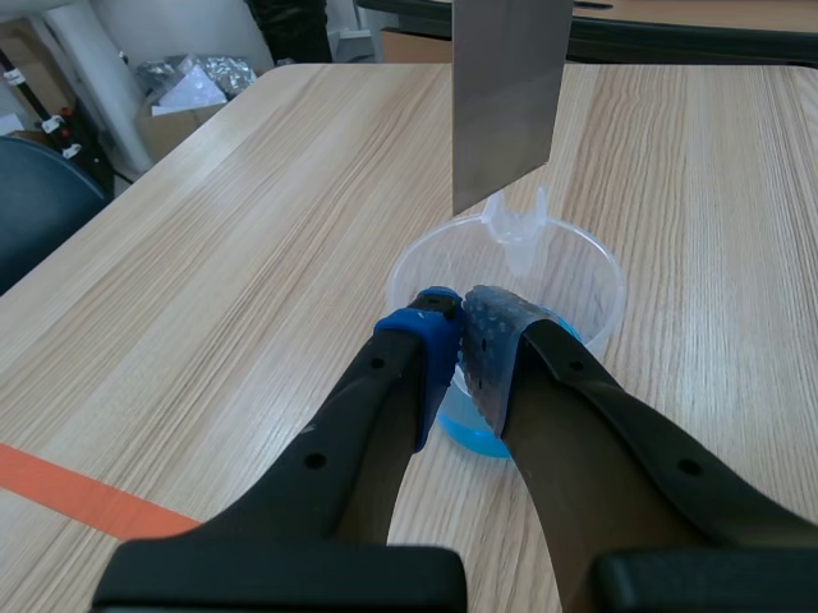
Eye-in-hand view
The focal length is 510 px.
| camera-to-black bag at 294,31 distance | 213cm |
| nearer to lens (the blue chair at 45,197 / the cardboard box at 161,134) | the blue chair |
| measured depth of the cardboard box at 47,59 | 193cm |
